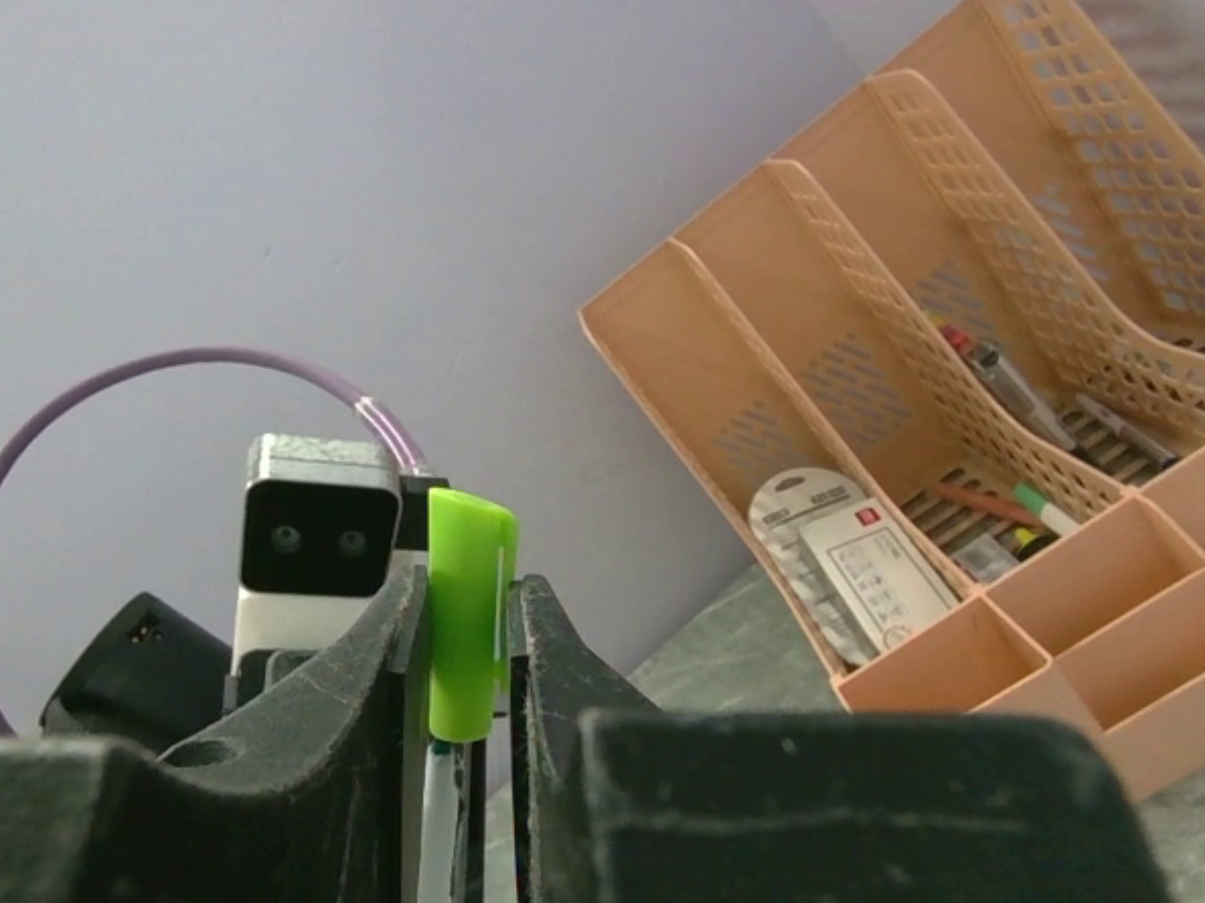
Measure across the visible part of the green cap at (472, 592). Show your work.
Physical size: about 3.9 cm
Opposite edges: (472, 496), (474, 739)
Apparent size = sqrt((474 - 472)^2 + (739 - 496)^2) = 243 px
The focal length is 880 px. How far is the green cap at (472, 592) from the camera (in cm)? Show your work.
Depth = focal length * physical size / apparent size = 880 * 3.9 / 243 = 14.1 cm
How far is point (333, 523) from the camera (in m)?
0.242
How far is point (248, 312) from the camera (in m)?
0.678
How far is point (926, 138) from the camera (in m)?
0.555
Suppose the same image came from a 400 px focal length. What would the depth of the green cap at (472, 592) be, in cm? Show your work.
Depth = focal length * physical size / apparent size = 400 * 3.9 / 243 = 6.4 cm
